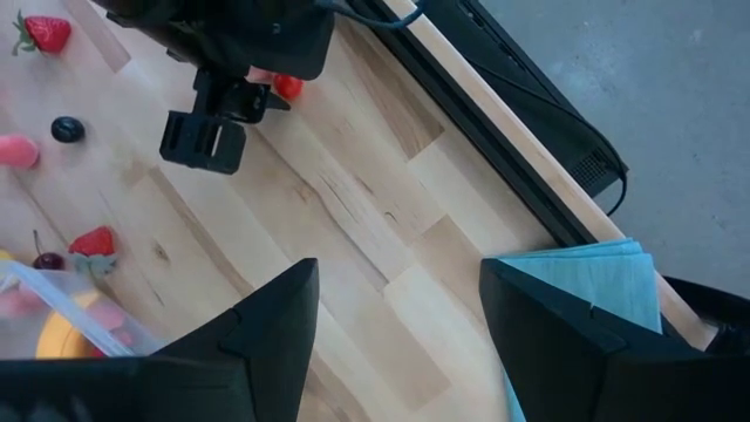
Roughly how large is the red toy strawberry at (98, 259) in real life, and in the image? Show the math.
Real span ≈ 4.2 cm
Endpoints: (86, 233), (106, 274)
Span in the image = √((106 - 86)² + (274 - 233)²) = 46 px
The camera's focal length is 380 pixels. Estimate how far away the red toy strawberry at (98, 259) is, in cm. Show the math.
Depth = focal length · real span / span in the image = 380 · 4.2 / 46 = 34.7 cm
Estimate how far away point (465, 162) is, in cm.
32.2
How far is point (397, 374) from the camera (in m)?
0.323
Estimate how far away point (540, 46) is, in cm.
117.5
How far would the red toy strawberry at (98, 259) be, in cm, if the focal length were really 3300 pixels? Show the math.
Depth = focal length · real span / span in the image = 3300 · 4.2 / 46 = 301.3 cm
